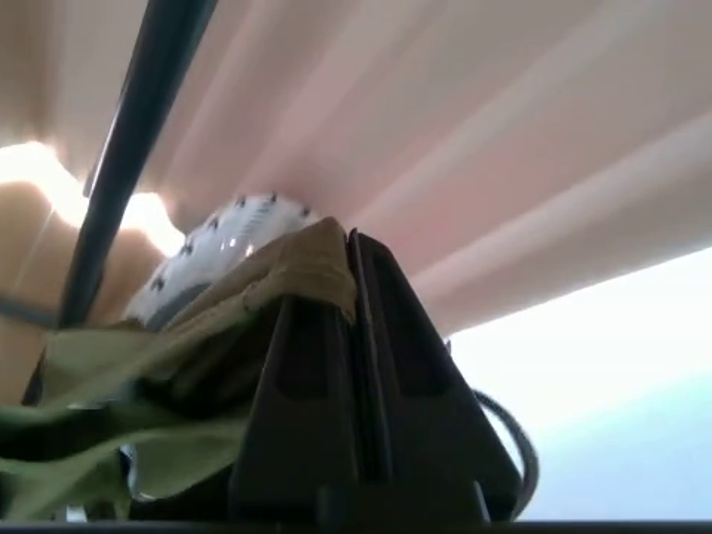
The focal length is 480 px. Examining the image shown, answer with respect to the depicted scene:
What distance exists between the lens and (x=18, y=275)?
640mm

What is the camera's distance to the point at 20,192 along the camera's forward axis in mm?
673

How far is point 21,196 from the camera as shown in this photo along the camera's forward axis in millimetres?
672

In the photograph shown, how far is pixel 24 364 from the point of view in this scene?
61.3 centimetres

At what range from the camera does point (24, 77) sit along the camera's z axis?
1.844 ft

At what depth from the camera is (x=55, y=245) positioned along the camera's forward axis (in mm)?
681

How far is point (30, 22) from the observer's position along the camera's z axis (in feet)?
1.619

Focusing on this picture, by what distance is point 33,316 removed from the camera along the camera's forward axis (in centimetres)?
63.7
